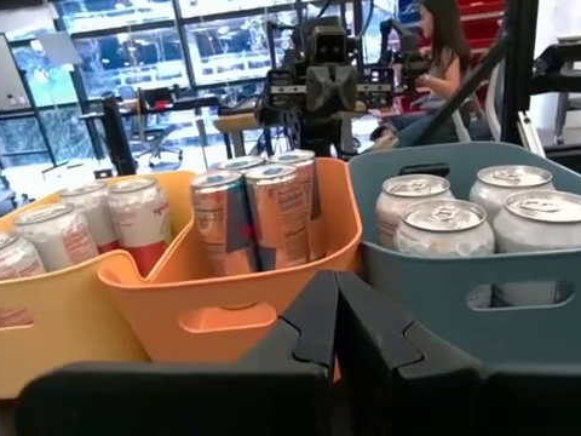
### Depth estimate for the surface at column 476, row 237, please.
10.8 inches

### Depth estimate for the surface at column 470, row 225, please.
10.8 inches

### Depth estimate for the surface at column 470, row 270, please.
9.7 inches

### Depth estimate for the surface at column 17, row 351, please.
11.6 inches

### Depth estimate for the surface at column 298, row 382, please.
1.4 inches

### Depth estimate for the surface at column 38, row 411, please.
1.4 inches

